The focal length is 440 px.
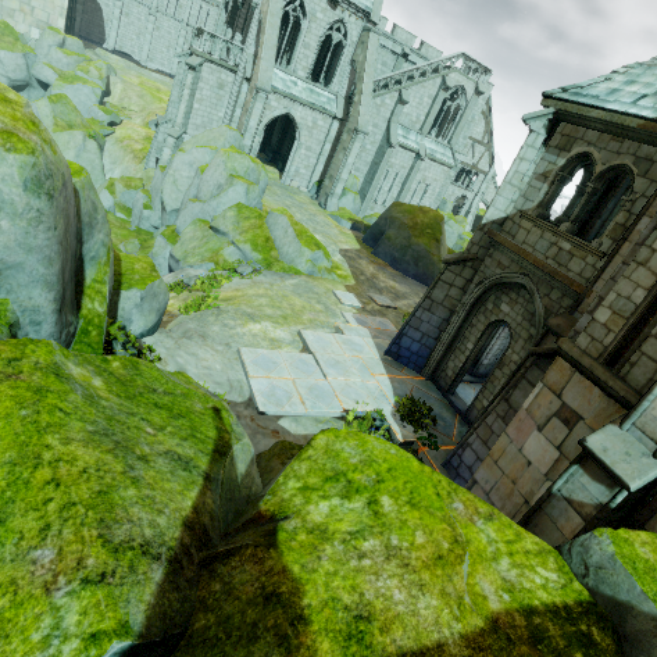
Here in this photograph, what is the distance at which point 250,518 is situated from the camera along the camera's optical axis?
3.24m

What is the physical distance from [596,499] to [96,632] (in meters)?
6.26

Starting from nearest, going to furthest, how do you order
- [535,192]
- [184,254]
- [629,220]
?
1. [629,220]
2. [535,192]
3. [184,254]

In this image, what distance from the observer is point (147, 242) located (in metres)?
24.6

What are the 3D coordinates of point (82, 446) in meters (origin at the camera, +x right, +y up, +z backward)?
(-1.43, -0.68, -2.69)

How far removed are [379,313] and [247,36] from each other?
69.8ft

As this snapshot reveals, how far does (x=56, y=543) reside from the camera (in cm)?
227

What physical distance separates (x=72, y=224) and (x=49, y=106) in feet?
99.5

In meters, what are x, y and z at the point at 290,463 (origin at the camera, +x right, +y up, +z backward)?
(-0.30, -1.07, -3.70)

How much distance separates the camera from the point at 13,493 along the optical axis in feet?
7.65

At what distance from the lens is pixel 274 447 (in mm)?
6383

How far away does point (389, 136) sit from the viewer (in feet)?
110

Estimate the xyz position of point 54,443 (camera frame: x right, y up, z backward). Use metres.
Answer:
(-1.52, -0.63, -2.57)

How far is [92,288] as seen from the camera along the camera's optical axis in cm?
686

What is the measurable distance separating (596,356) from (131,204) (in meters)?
29.6

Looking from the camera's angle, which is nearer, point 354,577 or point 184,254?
point 354,577

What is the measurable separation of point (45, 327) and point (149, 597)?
3.92 metres

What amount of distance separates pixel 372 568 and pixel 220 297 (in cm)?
1309

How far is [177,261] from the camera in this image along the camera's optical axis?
20.7 metres

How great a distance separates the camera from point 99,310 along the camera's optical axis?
687cm

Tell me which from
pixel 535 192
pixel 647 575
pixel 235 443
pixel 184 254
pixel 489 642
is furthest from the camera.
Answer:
pixel 184 254

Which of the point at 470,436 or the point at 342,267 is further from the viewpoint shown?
the point at 342,267

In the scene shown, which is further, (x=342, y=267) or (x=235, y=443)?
(x=342, y=267)
